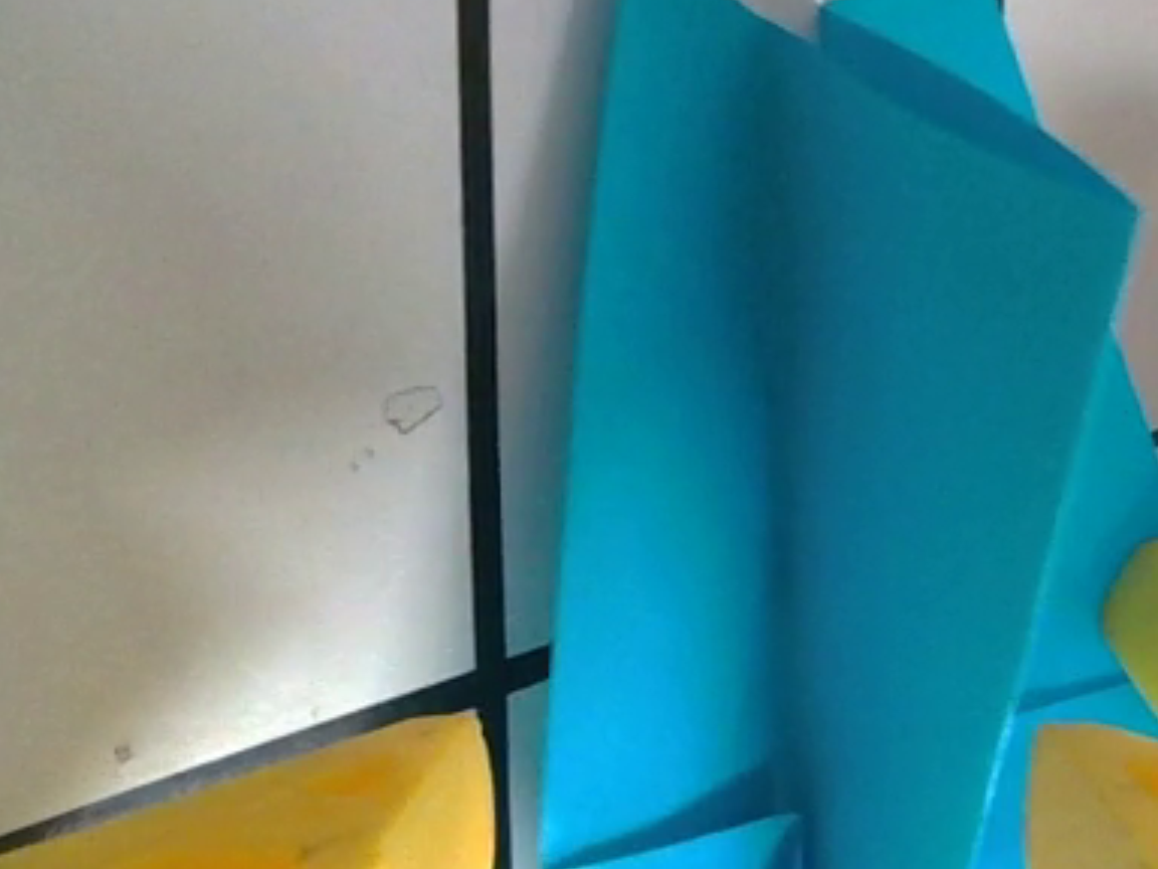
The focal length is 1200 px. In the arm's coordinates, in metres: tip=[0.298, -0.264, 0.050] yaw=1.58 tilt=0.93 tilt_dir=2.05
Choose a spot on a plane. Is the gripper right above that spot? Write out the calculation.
Plane: at (803, 457)
Spot straight below the gripper: (444, 660)
Error right in the image ~ 0.039 m
Error up in the image ~ 0.018 m
Image right, in the arm's axes = (cos(yaw), sin(yaw)) = (cos(1.58), sin(1.58)) = (-0.009, 1.000)
Image up, in the arm's axes = (-sin(yaw), cos(yaw)) = (-1.000, -0.009)
Move = error right * image right + error up * image up = 0.039 * (-0.009, 1.000) + 0.018 * (-1.000, -0.009) = (-0.018, 0.039) m
New position = tip + move = (0.298, -0.264) + (-0.018, 0.039) = (0.280, -0.225) m
Length of the move = sqrt((-0.018)**2 + 0.039**2) = 0.043 m
Lined up (within 0.02 m)? 0.043 >= 0.02, so no
